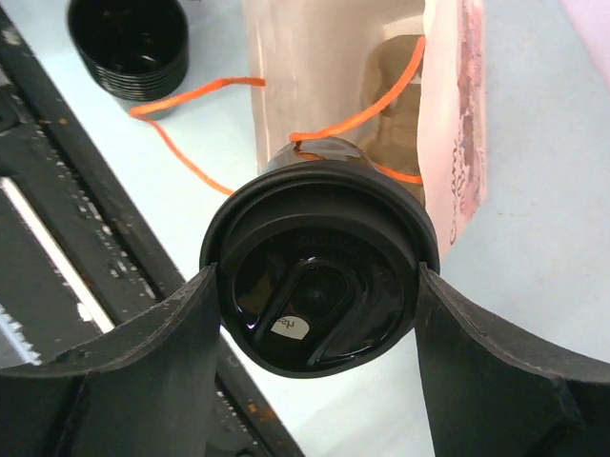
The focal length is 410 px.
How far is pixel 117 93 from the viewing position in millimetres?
362

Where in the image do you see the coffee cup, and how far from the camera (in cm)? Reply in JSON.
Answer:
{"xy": [317, 276], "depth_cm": 13.8}

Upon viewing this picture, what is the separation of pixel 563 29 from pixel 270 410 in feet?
2.310

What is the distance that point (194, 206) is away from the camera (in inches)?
18.20

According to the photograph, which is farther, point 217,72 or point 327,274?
point 217,72

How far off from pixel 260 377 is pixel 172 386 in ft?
1.294

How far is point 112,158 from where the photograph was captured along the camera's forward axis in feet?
1.462

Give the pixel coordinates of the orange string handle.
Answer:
(356, 120)

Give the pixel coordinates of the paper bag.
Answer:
[346,67]

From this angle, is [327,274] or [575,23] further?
[575,23]

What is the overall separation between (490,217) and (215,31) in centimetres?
42.8

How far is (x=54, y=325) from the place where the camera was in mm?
412

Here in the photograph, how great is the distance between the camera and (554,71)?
611mm

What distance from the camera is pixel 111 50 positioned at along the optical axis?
15.09 inches

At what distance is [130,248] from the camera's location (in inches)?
17.43

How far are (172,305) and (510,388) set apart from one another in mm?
79

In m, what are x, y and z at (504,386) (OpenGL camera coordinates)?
(0.035, -0.028, -0.071)

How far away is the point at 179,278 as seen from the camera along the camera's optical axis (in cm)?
45.3

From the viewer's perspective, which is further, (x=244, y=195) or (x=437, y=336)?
(x=244, y=195)

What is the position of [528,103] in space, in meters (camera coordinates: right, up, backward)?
(0.333, 0.187, -0.593)
